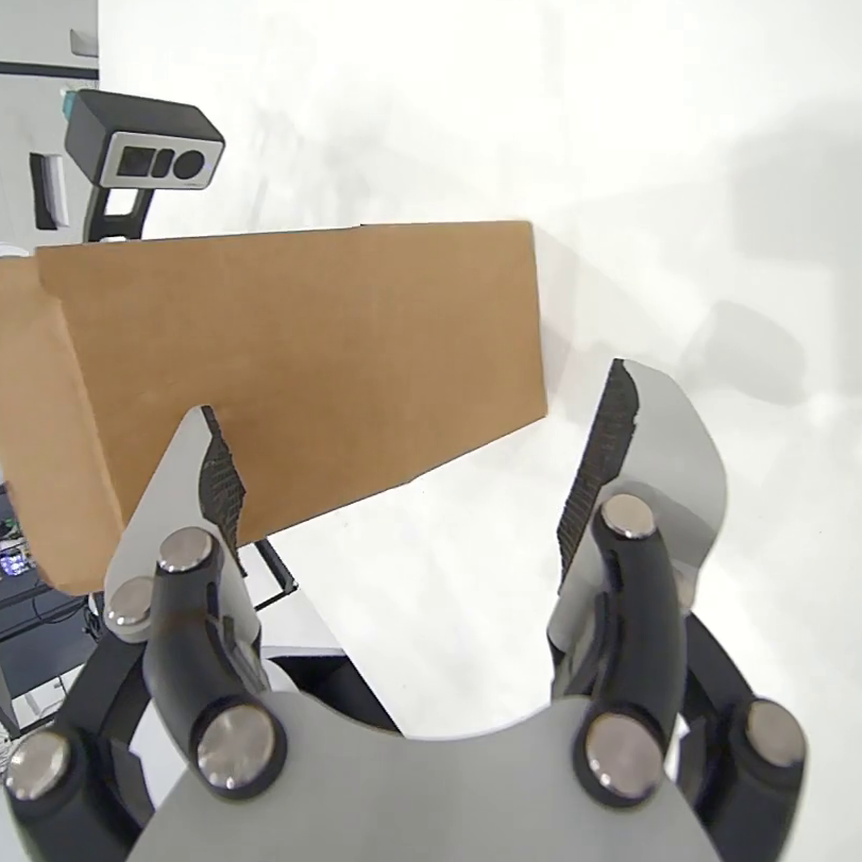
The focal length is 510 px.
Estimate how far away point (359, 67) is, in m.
0.247
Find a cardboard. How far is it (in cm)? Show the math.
Location: (351, 360)
Edge pixels: (230, 236), (317, 514)
Span in pixels = √((317 - 230)² + (514 - 236)²) = 291 px
Real span ≈ 8.0 cm
Depth = focal length · real span / span in pixels = 510 · 8.0 / 291 = 14.0 cm
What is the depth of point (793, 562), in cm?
16.3
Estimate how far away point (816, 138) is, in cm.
13.2
